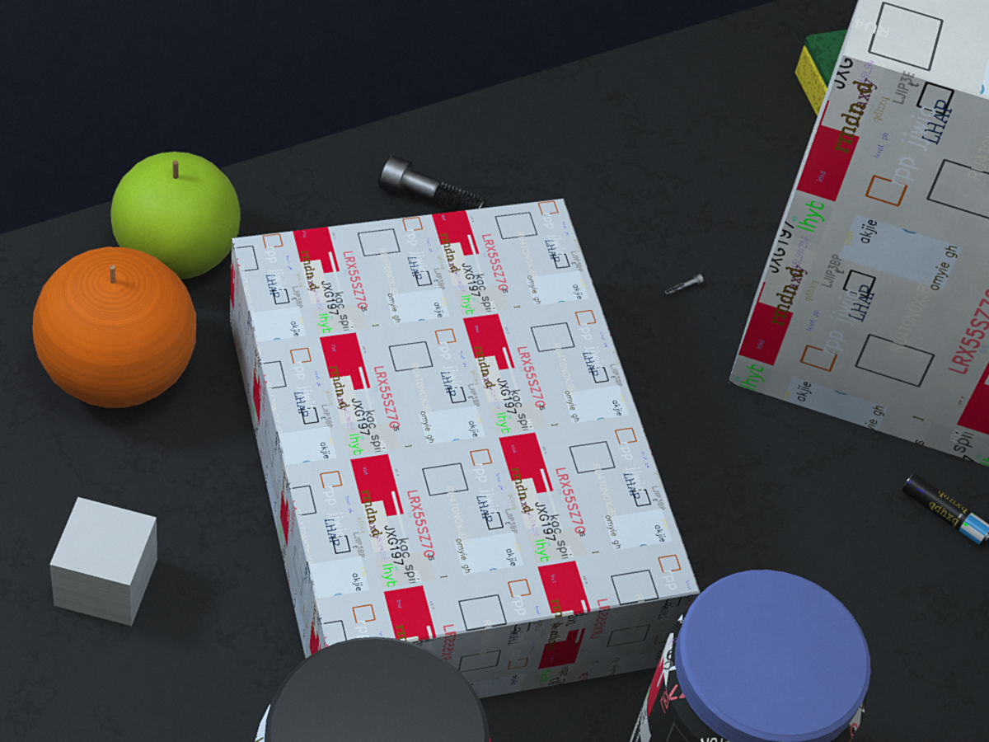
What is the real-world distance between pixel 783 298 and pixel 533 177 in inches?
7.05

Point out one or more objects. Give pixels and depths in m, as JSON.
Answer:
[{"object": "box", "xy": [457, 446], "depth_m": 0.915}, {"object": "bolt", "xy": [685, 284], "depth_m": 1.061}]

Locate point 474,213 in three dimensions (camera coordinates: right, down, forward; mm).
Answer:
(-9, -73, 993)

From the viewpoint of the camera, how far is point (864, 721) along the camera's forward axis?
3.059ft

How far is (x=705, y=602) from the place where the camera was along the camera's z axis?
828 mm

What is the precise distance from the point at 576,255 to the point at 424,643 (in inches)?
8.48

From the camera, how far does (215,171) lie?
39.73 inches

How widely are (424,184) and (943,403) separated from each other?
27.7 centimetres

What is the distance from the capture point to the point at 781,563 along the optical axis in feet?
3.201

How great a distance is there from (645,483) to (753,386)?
13.5 centimetres

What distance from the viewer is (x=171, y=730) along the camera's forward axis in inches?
35.11

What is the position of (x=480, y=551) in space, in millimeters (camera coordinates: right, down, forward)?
(-6, 75, 886)

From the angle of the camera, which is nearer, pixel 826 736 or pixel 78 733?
pixel 826 736

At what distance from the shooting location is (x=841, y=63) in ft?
2.804

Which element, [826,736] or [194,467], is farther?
[194,467]

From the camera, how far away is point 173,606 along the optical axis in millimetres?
926

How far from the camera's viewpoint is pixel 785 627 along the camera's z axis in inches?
32.49
